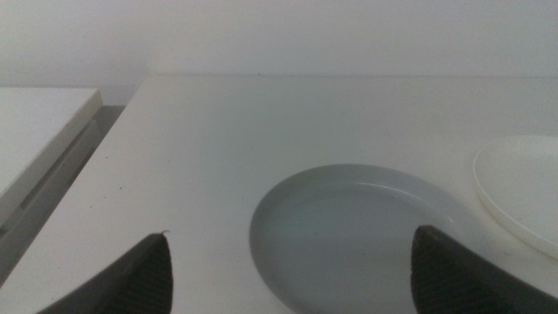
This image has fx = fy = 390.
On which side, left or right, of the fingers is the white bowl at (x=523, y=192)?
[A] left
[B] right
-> [B] right
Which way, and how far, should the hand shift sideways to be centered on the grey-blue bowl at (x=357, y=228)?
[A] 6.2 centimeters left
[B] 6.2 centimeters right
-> [B] 6.2 centimeters right
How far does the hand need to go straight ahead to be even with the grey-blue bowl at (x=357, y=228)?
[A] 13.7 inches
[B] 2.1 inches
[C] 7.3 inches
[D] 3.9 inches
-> [C] 7.3 inches
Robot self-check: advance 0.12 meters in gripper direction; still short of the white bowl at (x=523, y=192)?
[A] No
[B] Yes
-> [B] Yes
